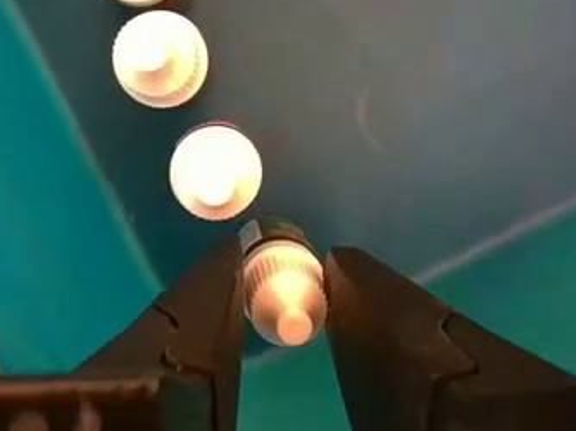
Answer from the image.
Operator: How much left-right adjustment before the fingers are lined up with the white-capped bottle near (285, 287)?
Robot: left 0.002 metres
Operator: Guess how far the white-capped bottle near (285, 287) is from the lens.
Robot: ~0.097 metres
